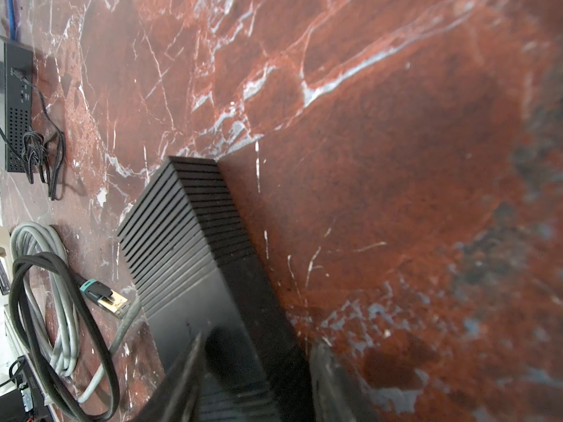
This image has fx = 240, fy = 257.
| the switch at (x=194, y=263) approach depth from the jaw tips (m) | 0.018 |
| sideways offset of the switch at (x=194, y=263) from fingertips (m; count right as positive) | -0.023 |
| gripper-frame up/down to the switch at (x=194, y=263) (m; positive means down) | -0.026 |
